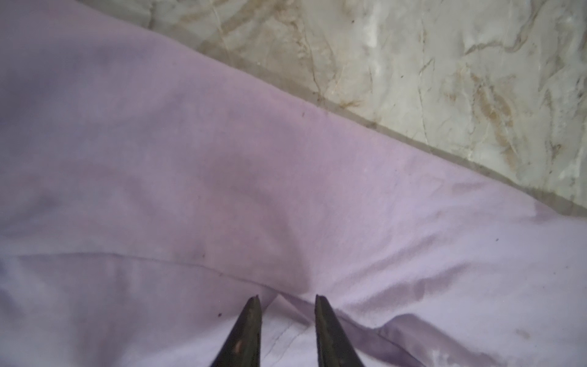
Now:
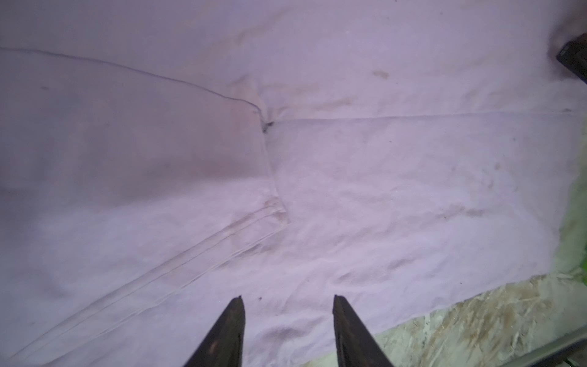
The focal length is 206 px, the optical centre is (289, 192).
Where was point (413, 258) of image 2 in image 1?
out of view
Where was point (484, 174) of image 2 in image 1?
out of view
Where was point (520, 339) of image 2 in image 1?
out of view
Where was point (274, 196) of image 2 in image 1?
out of view
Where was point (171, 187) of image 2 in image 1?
out of view
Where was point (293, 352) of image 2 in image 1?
out of view
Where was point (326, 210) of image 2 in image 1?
out of view
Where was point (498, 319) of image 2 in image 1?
out of view
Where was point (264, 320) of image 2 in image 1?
out of view
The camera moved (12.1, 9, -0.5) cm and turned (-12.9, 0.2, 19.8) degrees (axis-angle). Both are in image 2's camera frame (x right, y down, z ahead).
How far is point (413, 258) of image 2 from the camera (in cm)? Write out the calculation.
In image 1: out of view, so can't triangulate
Depth by eye ≈ 22.8 cm
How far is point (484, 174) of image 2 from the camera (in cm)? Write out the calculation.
In image 1: out of view, so can't triangulate
Depth by eye ≈ 23.8 cm
